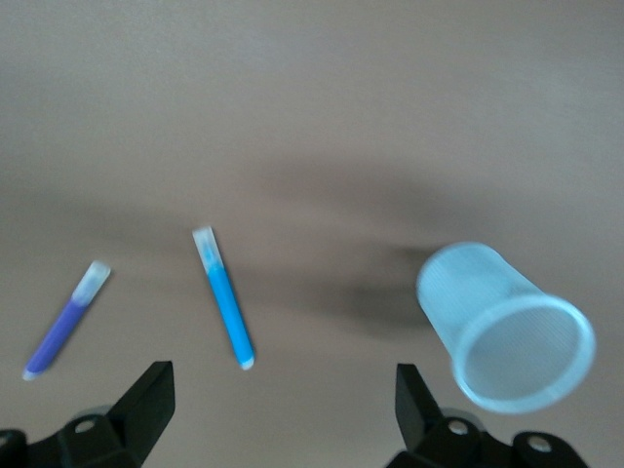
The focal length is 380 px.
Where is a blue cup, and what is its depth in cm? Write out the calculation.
Position in the image: (478, 288)
Edge pixels: (459, 385), (530, 283)
Span in the image = √((530 − 459)² + (385 − 283)²) = 124 px
Actual span ≈ 8.3 cm
Depth = focal length × actual span ÷ span in the image = 380 × 8.3 ÷ 124 = 25.4 cm
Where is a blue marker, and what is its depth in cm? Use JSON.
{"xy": [98, 272], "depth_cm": 31.4}
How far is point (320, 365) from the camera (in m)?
0.357
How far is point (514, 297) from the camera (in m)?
0.235
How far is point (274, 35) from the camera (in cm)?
26.5
